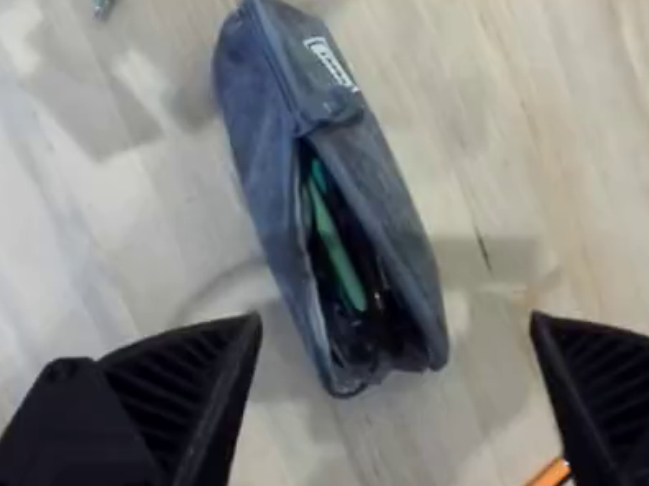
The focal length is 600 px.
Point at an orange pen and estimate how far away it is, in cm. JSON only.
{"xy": [547, 483], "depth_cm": 41.1}
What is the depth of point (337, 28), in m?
0.378
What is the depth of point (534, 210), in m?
0.402
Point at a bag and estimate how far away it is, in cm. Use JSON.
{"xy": [339, 250], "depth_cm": 35.4}
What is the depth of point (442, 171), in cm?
39.3
